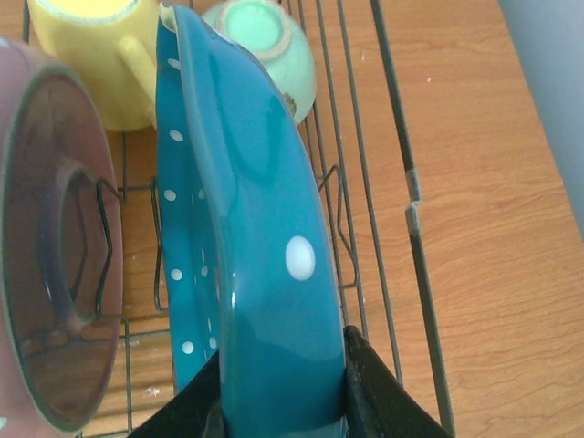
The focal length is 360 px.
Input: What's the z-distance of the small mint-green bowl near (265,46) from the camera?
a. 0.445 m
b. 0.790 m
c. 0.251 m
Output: c.
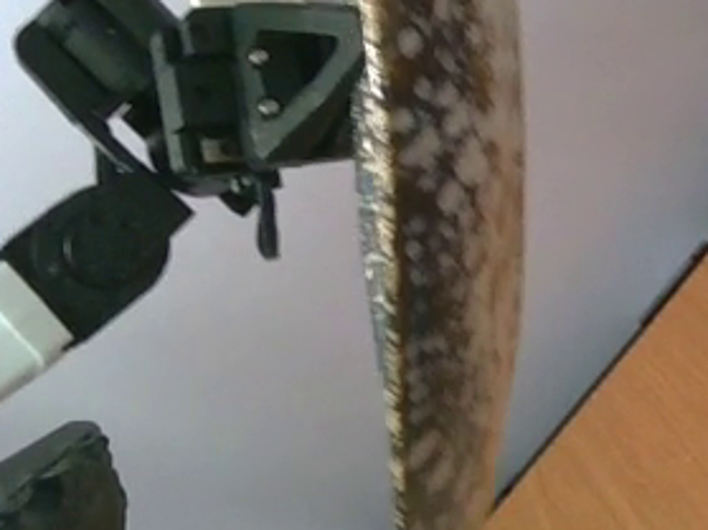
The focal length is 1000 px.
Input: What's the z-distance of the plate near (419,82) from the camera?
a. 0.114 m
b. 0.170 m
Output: a.
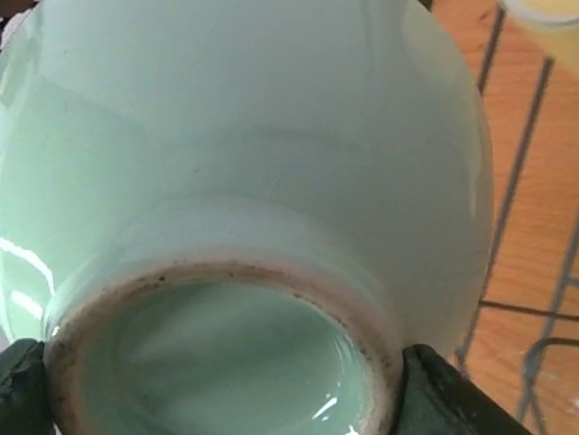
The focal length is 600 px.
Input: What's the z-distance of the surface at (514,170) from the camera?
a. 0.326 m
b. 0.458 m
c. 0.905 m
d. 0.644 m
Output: a.
